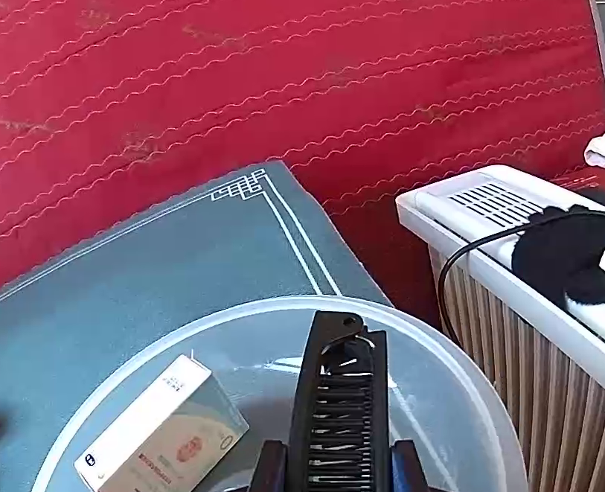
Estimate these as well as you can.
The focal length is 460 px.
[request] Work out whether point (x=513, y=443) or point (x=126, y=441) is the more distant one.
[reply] point (x=126, y=441)
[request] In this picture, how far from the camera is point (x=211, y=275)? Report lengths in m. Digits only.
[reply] 0.382
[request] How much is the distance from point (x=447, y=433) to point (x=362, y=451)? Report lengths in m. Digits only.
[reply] 0.078
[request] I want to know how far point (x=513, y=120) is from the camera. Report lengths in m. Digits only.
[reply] 0.777
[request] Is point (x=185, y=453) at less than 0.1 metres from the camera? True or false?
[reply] false
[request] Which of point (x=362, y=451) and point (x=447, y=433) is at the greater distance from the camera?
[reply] point (x=447, y=433)
